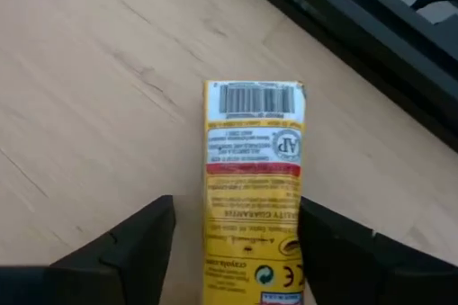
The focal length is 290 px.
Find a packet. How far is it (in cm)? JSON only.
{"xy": [253, 282], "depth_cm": 7.9}
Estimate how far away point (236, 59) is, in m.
0.10
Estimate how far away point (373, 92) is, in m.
0.10
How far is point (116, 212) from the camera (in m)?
0.09
